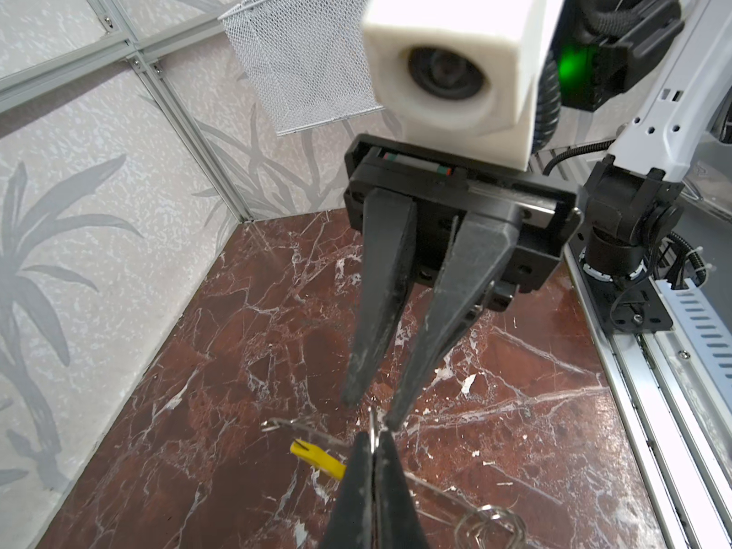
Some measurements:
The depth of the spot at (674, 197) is 31 cm.
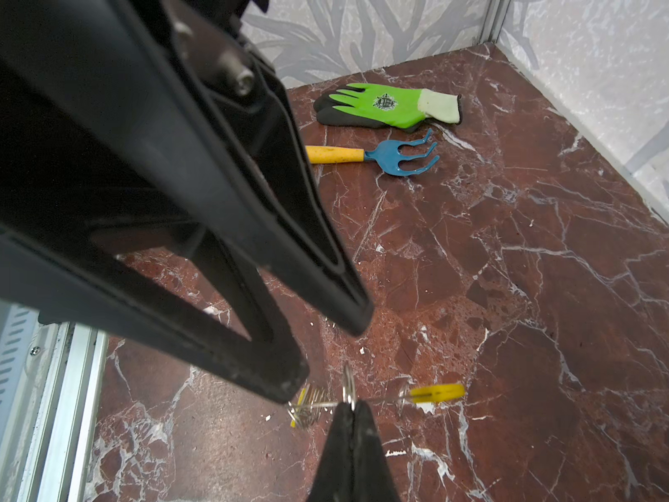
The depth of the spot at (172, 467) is 28 cm.
